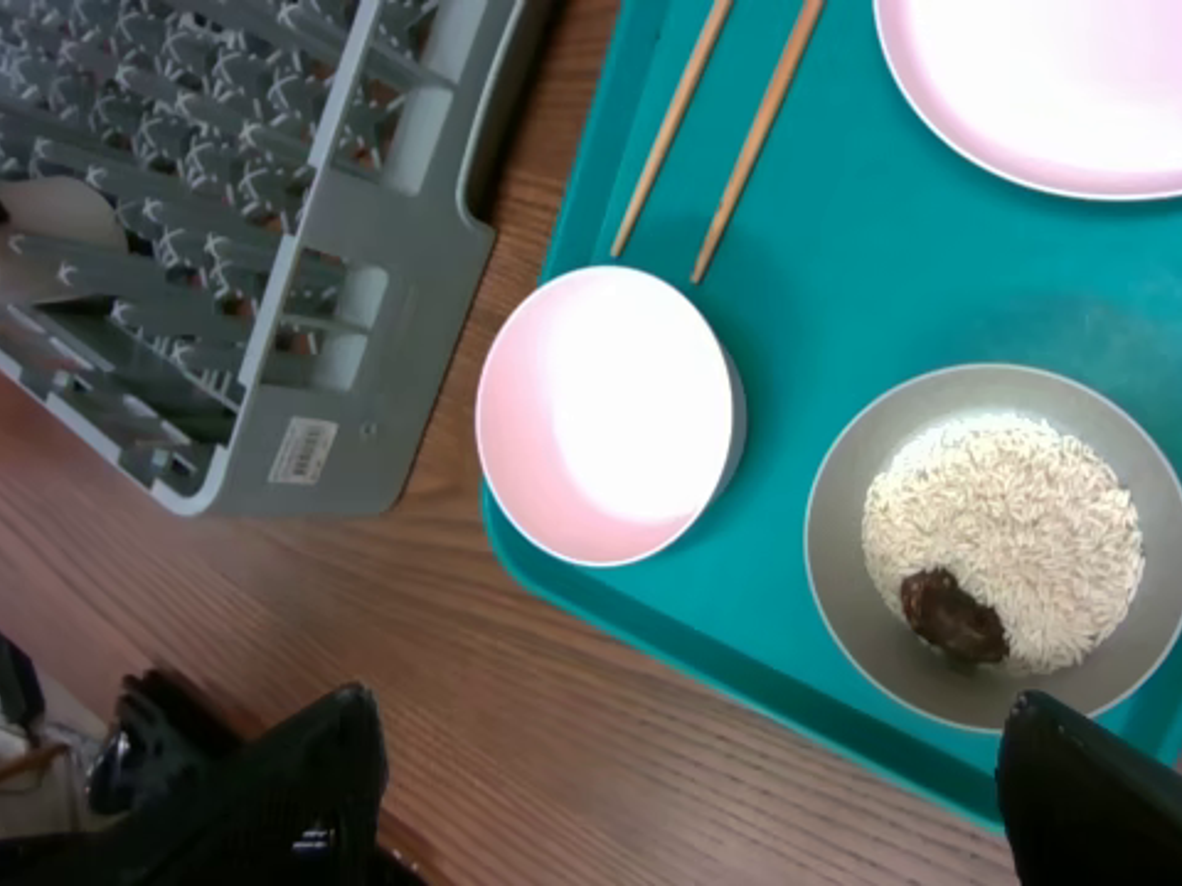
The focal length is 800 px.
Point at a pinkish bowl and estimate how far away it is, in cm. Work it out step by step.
Position in the image: (609, 397)
Edge pixels: (509, 321), (701, 512)
Size in pixels = sqrt((701 - 509)^2 + (512 - 321)^2) = 271 px
Actual size ≈ 11.4 cm
Distance from the camera = focal length * actual size / size in pixels = 800 * 11.4 / 271 = 33.7 cm
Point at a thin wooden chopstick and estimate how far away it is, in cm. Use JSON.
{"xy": [757, 136], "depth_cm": 33.8}
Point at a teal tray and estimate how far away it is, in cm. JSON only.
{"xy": [900, 269], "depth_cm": 31.5}
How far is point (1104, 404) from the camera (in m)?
0.246
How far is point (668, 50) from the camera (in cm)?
36.0
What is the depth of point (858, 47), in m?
0.322
